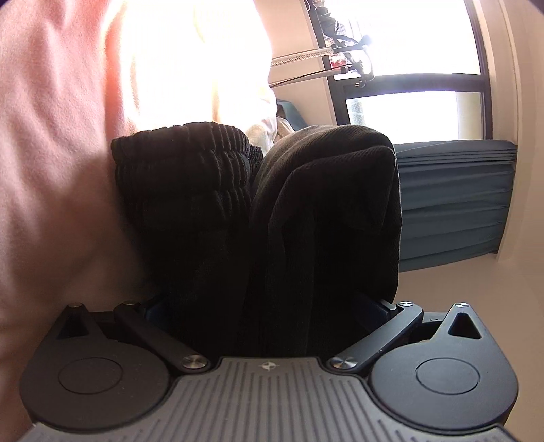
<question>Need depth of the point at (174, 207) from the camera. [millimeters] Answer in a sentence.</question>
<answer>The point at (174, 207) appears at a camera distance of 107 mm.</answer>
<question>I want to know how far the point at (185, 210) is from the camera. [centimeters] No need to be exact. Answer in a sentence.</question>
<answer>Looking through the camera, the point at (185, 210) is about 11 cm away.</answer>
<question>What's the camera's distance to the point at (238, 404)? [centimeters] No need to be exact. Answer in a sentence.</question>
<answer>The distance from the camera to the point at (238, 404) is 5 cm.</answer>
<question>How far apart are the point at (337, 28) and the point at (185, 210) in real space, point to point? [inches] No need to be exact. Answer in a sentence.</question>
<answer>The distance separating the point at (337, 28) and the point at (185, 210) is roughly 78 in.</answer>
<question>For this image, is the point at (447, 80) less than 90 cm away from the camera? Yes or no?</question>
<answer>No</answer>
